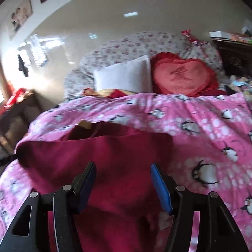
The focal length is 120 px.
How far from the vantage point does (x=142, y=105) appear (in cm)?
38.5

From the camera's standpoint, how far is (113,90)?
66.7 centimetres

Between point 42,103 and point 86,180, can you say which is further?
point 42,103

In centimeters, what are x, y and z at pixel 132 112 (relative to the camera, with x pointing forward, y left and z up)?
(33.4, -1.9, 3.7)

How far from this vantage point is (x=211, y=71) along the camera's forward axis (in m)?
0.517

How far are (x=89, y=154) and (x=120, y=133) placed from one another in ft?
0.307

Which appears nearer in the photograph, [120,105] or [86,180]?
[86,180]

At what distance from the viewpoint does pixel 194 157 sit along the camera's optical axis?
18.3 centimetres

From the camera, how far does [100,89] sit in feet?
2.478

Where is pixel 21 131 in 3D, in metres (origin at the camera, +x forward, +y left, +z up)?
(1.790, 2.207, -0.076)

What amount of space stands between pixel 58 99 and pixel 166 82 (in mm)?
1447

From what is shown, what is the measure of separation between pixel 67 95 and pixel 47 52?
802 mm

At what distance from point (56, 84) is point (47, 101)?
15.92 inches

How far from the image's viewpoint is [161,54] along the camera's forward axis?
66.3 centimetres

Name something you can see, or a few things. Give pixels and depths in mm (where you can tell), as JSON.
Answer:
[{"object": "dark red fleece garment", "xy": [121, 155]}, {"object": "white square pillow", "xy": [125, 76], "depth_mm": 672}, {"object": "red heart-shaped cushion", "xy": [183, 76], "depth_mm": 564}, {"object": "pink penguin-print quilt", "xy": [213, 124], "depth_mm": 244}]

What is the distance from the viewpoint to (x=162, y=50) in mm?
657

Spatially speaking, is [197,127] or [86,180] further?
[197,127]

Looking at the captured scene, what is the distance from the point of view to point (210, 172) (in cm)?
15.5
